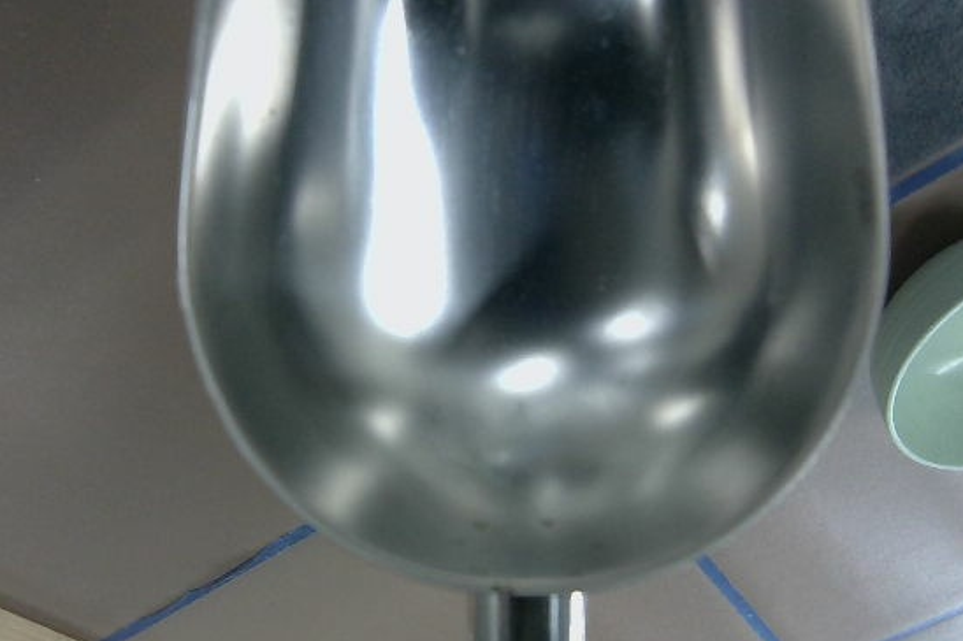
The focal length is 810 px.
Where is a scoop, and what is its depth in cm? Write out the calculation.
Location: (529, 257)
Opposite edges: (199, 363), (858, 363)
Apparent size = 858 - 199 = 659 px
Real size ≈ 9.9 cm
Depth = focal length × real size / apparent size = 810 × 9.9 / 659 = 12.2 cm
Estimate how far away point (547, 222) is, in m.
0.116
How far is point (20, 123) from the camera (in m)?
0.305
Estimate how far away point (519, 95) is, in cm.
11.8
